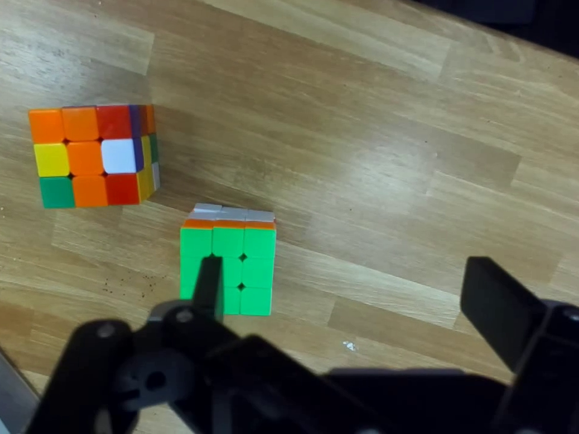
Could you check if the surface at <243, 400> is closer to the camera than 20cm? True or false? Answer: True.
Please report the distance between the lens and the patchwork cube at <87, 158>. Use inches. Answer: The depth is 9in.
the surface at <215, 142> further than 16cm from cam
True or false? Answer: True.
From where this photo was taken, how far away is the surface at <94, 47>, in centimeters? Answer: About 28cm.
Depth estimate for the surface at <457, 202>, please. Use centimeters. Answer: Looks like 32cm.
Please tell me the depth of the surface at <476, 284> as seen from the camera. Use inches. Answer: Around 6in.
